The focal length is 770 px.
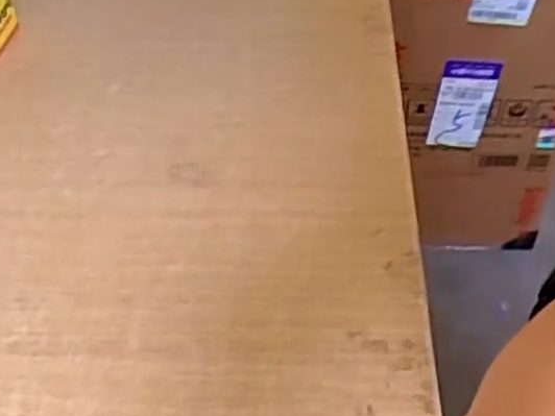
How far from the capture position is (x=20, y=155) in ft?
1.672

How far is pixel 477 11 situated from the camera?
3.215 ft

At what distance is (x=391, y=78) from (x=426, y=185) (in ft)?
2.297

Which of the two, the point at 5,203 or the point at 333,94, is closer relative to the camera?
the point at 5,203

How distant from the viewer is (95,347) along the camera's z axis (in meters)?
0.409

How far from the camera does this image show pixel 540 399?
243 millimetres

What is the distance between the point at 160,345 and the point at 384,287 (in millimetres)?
125

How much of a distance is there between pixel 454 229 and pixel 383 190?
85.4 centimetres

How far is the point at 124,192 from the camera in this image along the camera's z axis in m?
0.484

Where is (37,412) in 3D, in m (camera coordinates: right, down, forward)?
(-0.120, 0.101, 0.384)

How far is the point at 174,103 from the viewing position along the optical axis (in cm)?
53.8

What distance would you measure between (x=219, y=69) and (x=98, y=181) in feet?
0.422

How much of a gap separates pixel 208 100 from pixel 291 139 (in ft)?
0.232

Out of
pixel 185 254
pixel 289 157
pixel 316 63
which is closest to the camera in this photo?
pixel 185 254

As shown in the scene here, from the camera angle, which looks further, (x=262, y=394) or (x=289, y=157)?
(x=289, y=157)

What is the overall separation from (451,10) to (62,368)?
74.9 centimetres

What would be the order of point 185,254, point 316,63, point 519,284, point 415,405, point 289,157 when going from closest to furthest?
point 415,405, point 185,254, point 289,157, point 316,63, point 519,284

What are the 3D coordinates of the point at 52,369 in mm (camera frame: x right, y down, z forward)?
(-117, 84, 400)

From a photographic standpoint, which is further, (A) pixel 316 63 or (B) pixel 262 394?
(A) pixel 316 63

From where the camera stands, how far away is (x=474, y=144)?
1145 mm

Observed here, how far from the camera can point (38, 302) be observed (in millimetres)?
428

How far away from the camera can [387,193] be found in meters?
0.476

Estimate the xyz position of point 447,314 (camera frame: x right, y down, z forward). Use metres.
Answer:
(0.275, 0.172, 1.289)
